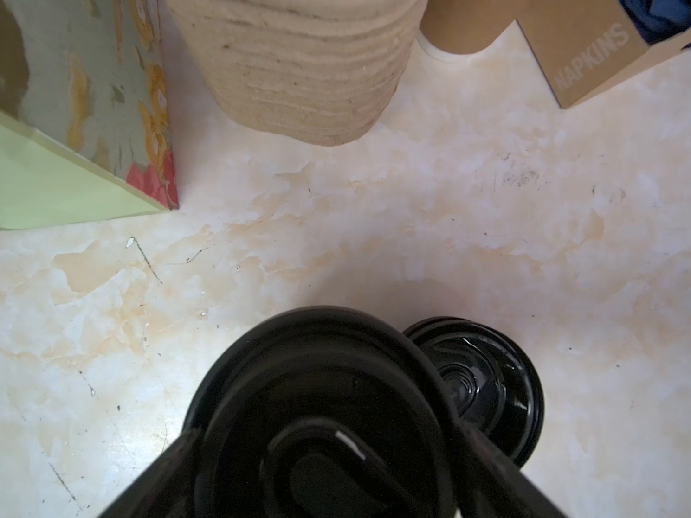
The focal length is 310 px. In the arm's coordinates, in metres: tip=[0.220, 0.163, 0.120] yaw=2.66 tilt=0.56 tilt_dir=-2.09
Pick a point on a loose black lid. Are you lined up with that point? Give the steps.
Loose black lid: at (487, 386)
Spot straight below the gripper: (323, 441)
Gap right in the picture ≈ 0.101 m
Gap up in the picture ≈ -0.010 m, after correcting for the viewing angle (in raw pixels, the point is above the landing spot)
Picture right, in the arm's axes = (cos(yaw), sin(yaw)) = (cos(2.66), sin(2.66)) = (-0.886, 0.463)
Picture up, in the arm's axes = (-sin(yaw), cos(yaw)) = (-0.463, -0.886)
Move = gap right × picture right + gap up × picture up = 0.101 × (-0.886, 0.463) + (-0.010) × (-0.463, -0.886) = (-0.085, 0.056) m
Target = tip + move = (0.220, 0.163) + (-0.085, 0.056) = (0.135, 0.219) m
Distance to move = √((-0.085)² + 0.056²) = 0.102 m
Lined up (within 0.02 m)? 0.102 ≥ 0.02, so no
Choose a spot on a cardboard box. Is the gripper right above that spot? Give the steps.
Cardboard box: at (593, 62)
Spot straight below the gripper: (323, 441)
Gap right in the picture ≈ 0.172 m
Gap up in the picture ≈ 0.177 m
Picture right, in the arm's axes = (cos(yaw), sin(yaw)) = (cos(2.66), sin(2.66)) = (-0.886, 0.463)
Picture up, in the arm's axes = (-sin(yaw), cos(yaw)) = (-0.463, -0.886)
Move = gap right × picture right + gap up × picture up = 0.172 × (-0.886, 0.463) + 0.177 × (-0.463, -0.886) = (-0.234, -0.077) m
Target = tip + move = (0.220, 0.163) + (-0.234, -0.077) = (-0.014, 0.086) m
Distance to move = √((-0.234)² + (-0.077)²) = 0.246 m
Lined up (within 0.02 m)? 0.246 ≥ 0.02, so no
